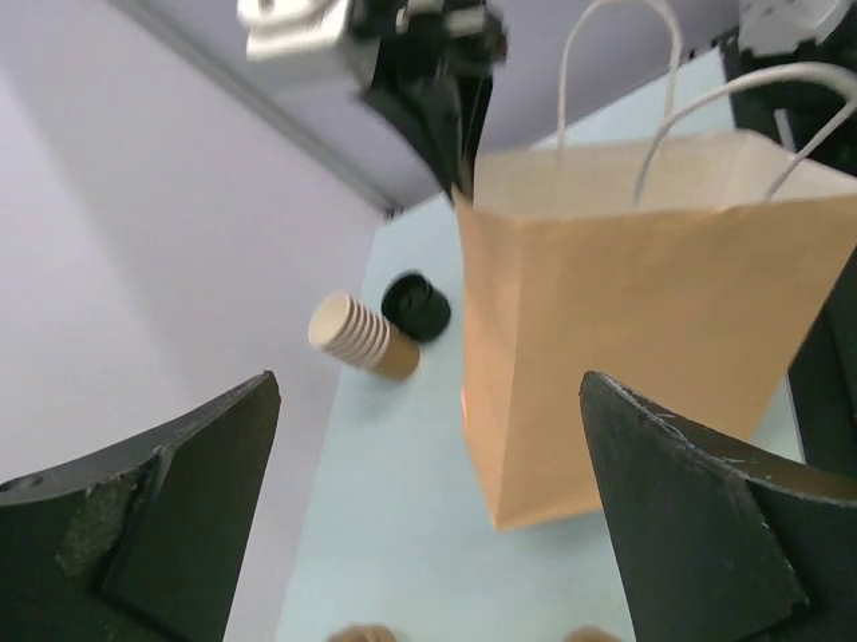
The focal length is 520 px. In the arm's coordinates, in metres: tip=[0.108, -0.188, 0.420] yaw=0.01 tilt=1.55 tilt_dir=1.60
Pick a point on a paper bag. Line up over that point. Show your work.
Paper bag: pixel (688, 294)
Where the gripper would land: (805, 593)
Offset right in the picture ≈ 0.043 m, after correcting for the viewing angle (in raw pixels, the point is left of the landing spot)
Offset up in the picture ≈ 0.119 m
Picture right, in the arm's axes = (cos(yaw), sin(yaw)) = (cos(0.01), sin(0.01)) = (1.000, 0.010)
Picture up, in the arm's axes = (-sin(yaw), cos(yaw)) = (-0.010, 1.000)
Move = offset right × picture right + offset up × picture up = 0.043 × (1.000, 0.010) + 0.119 × (-0.010, 1.000) = (0.042, 0.119) m
New position = tip + move = (0.108, -0.188) + (0.042, 0.119) = (0.150, -0.069) m
Distance to move = √(0.042² + 0.119²) = 0.126 m
Lined up before the move (within 0.02 m)? 0.126 ≥ 0.02, so no
